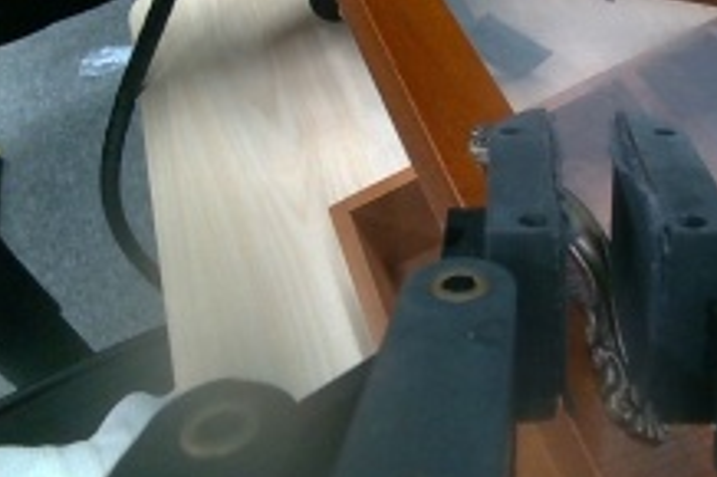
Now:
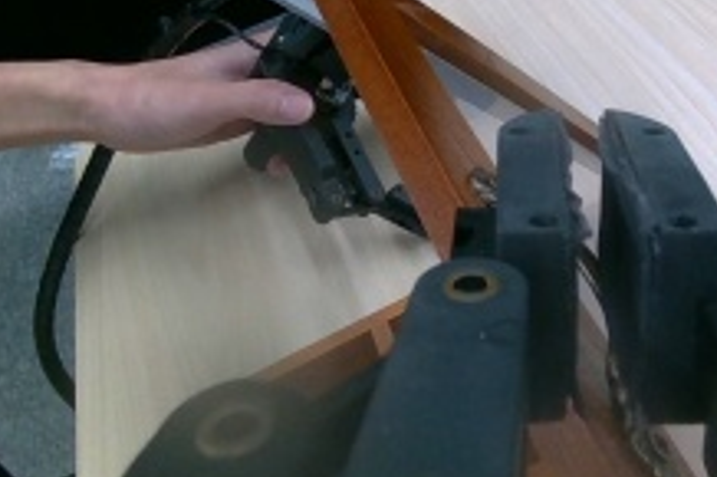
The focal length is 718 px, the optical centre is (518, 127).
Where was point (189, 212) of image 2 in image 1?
[255, 62]
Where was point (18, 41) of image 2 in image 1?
out of view
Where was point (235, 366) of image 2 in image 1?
[318, 205]
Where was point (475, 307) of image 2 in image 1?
on the gripper
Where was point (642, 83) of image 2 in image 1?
out of view
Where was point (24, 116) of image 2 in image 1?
out of view
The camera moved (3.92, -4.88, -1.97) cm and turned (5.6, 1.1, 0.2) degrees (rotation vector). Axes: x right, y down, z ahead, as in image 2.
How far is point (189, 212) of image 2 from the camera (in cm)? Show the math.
Same point in image 1: (255, 62)
Lens distortion: small
Corrected for the turn = (255, 62) rotated by (-5.6, -1.1, -0.2) degrees = (240, 133)
Parallax in y = 133 − 212 = -79 px
Pixels from centre = 133 − 127 = 6 px
Depth = (focal length × move down − pixels from centre × move ahead) ÷ parallax = (718 × (-4.88) − 6 × (-1.97)) ÷ (-79) = (-3503.84 − (-11.82)) ÷ (-79) = -3492.02 ÷ (-79) = 44.2 cm
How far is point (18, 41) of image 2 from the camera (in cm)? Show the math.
Same point in image 1: out of view, so can't triangulate
Estimated depth ≈ 84.9 cm
